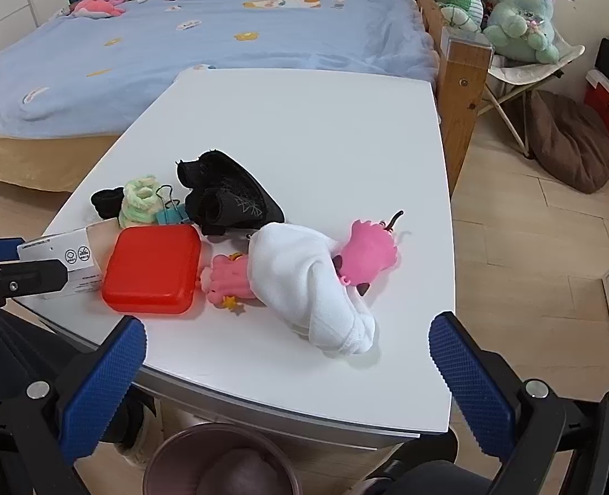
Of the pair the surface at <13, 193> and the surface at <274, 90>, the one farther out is the surface at <13, 193>.
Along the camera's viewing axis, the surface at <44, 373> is 30 cm out.
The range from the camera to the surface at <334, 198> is 26 cm.
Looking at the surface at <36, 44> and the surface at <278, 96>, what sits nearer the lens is the surface at <278, 96>.
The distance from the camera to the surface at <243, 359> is 19 cm.
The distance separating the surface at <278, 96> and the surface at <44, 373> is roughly 44 cm.
